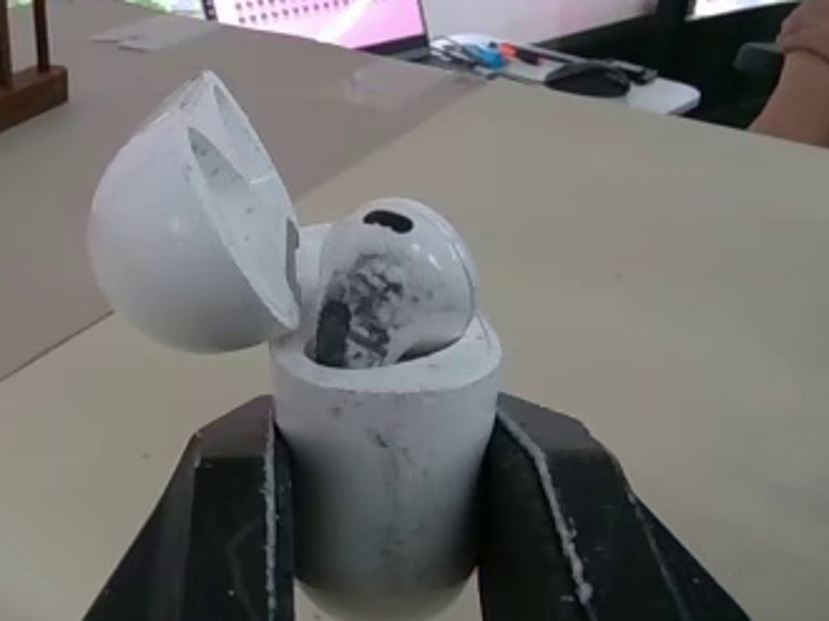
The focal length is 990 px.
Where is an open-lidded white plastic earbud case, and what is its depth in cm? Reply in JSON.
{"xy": [202, 252], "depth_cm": 7.4}
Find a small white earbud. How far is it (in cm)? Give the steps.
Position in the image: (395, 302)
Edge pixels: (393, 199), (393, 363)
Apparent size = 363 - 199 = 164 px
Real size ~ 1.4 cm
Distance from the camera = focal length * real size / apparent size = 990 * 1.4 / 164 = 8.5 cm
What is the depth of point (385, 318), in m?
0.080
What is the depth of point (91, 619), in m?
0.069
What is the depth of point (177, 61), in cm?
65.7
